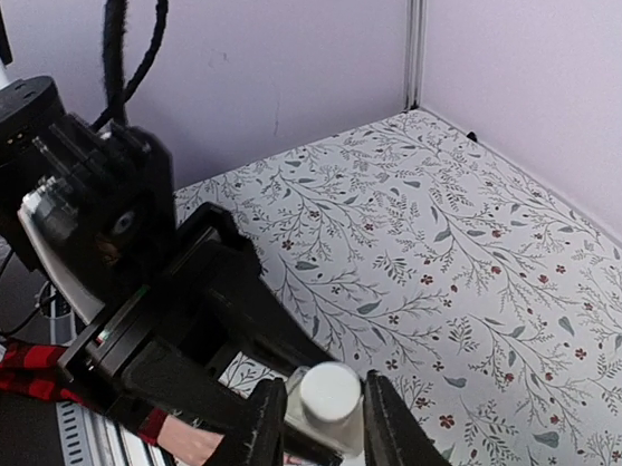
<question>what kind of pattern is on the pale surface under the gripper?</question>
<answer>it has a floral print with thin vines, grey leaves and little reddish flowers.</answer>
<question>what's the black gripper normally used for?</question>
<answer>grabbing and holding things</answer>
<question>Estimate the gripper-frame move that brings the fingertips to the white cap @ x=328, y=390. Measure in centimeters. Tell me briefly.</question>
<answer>0.2 cm right, 0.7 cm up and 0.5 cm back to reach the white cap @ x=328, y=390.</answer>
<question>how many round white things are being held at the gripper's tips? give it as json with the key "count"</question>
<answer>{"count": 1}</answer>
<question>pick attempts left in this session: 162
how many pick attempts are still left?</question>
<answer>162 pick attempts</answer>
